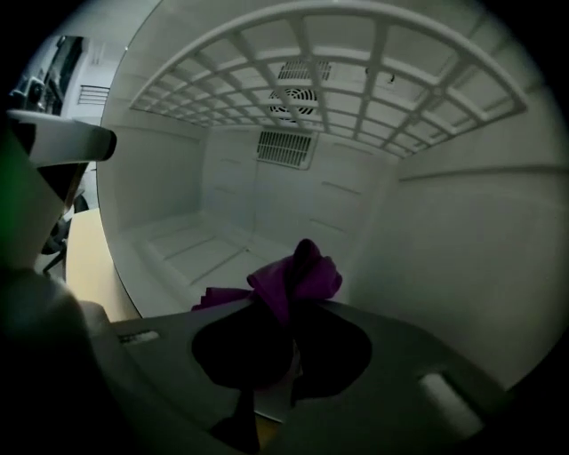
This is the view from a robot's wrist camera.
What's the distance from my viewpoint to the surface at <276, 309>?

3.2 in.

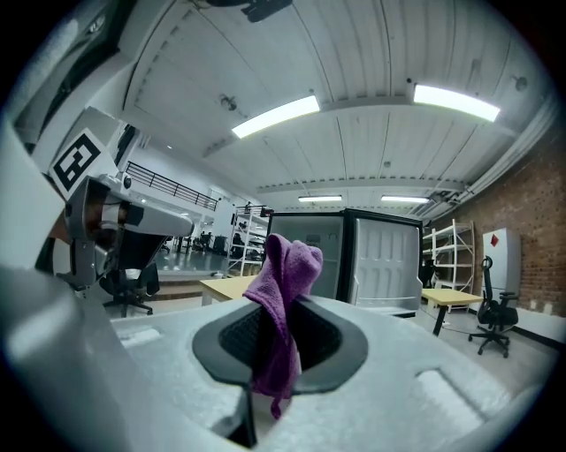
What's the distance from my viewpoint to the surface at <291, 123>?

66.9 in.

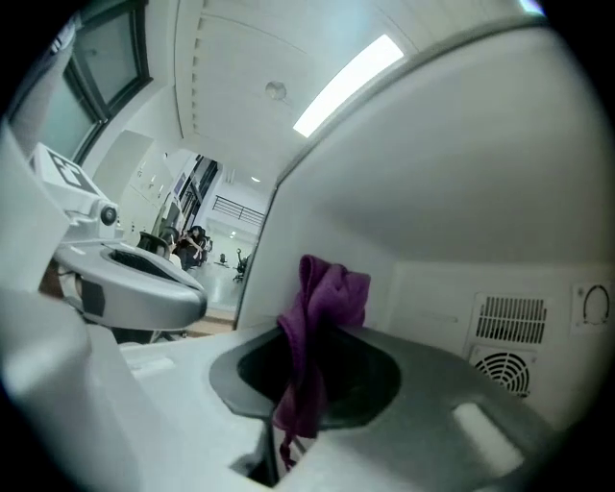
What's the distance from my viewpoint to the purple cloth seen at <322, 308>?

3.7 in.

